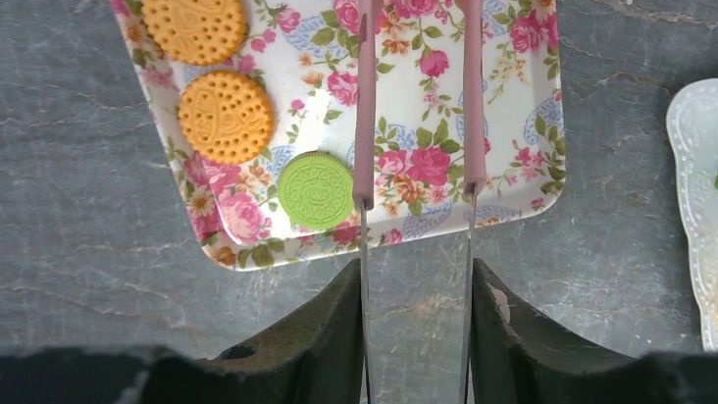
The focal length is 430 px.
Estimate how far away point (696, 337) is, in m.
0.310
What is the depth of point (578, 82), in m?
0.246
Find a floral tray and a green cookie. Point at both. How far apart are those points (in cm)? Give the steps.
Floral tray: at (295, 57), depth ≈ 22.4 cm
Green cookie: at (316, 179), depth ≈ 23.8 cm
Difference in the image plane ≈ 6.4 cm
Depth difference = 23.8 - 22.4 = 1.4 cm
Total distance = √(difference in the image plane² + depth difference²) = √(6.4² + 1.4²) = 6.6 cm
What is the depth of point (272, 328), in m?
0.088
